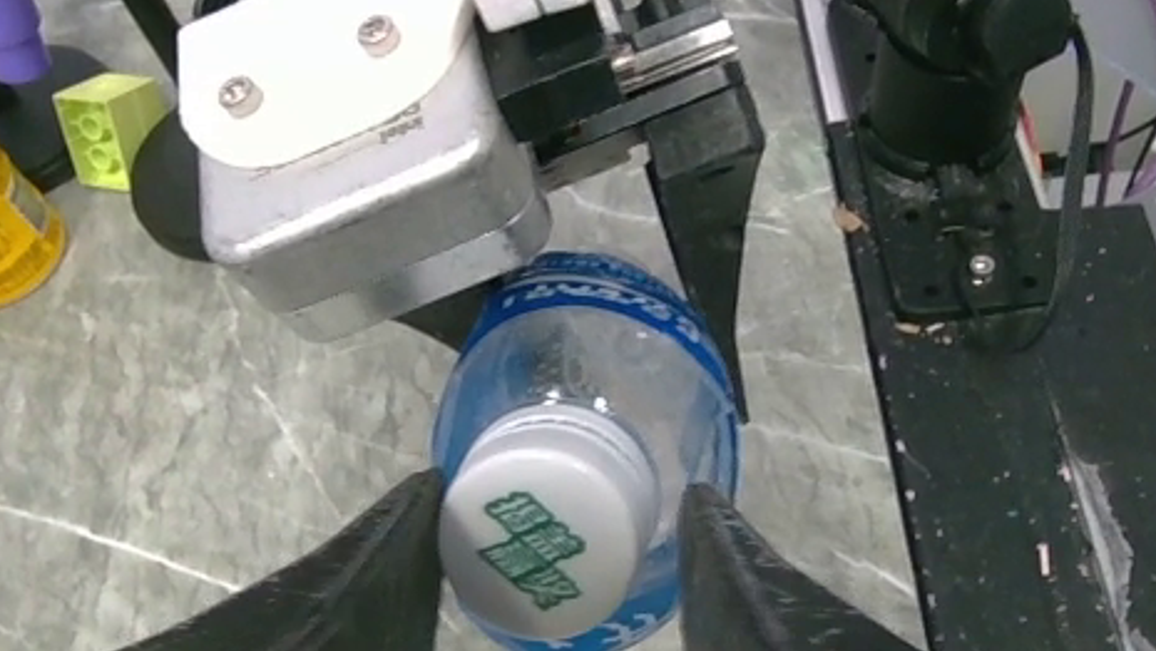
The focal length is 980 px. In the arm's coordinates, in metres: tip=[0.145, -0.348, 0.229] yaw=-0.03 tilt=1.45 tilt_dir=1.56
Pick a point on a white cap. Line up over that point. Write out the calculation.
White cap: at (553, 495)
Going straight down, the gripper lands at: (564, 504)
Error right in the picture ≈ 0.002 m
Error up in the picture ≈ -0.006 m
Picture right, in the arm's axes = (cos(yaw), sin(yaw)) = (cos(-0.03), sin(-0.03)) = (1.000, -0.030)
Picture up, in the arm's axes = (-sin(yaw), cos(yaw)) = (0.030, 1.000)
Move = error right · picture right + error up · picture up = 0.002 · (1.000, -0.030) + (-0.006) · (0.030, 1.000) = (0.002, -0.006) m
Goal = tip + move = (0.145, -0.348) + (0.002, -0.006) = (0.147, -0.354) m
Distance to move = √(0.002² + (-0.006)²) = 0.006 m
Lined up to begin with (within 0.02 m)? 0.006 < 0.02, so yes
